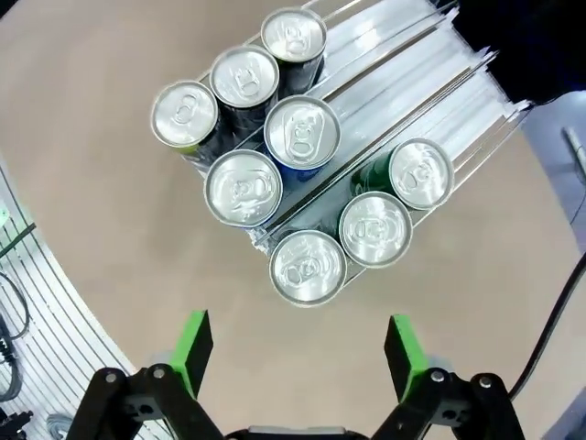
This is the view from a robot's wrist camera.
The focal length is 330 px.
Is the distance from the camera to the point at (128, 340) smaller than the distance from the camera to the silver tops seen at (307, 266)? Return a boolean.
False
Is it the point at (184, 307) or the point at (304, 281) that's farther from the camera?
The point at (184, 307).
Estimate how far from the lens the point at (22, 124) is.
337 mm.
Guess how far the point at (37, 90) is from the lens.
336 mm.
